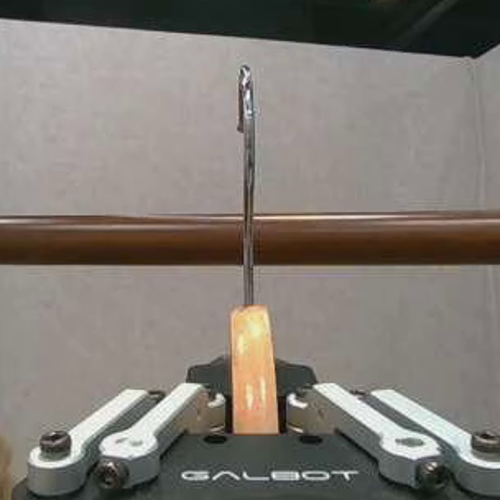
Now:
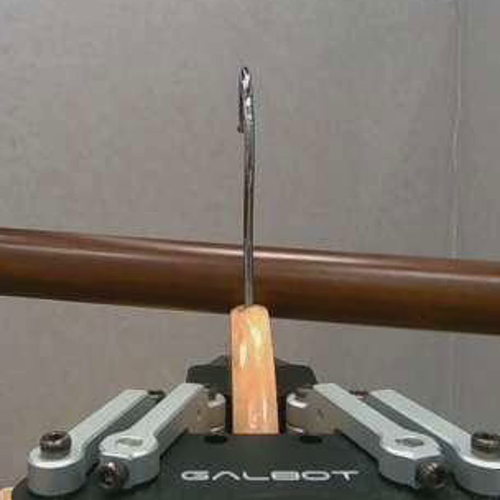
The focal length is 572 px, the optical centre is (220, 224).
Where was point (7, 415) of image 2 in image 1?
hidden
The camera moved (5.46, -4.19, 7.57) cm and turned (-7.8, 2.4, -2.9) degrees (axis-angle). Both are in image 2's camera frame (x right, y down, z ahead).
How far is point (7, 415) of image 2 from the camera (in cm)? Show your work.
In image 1: hidden, so can't triangulate
Depth ≈ 137.9 cm
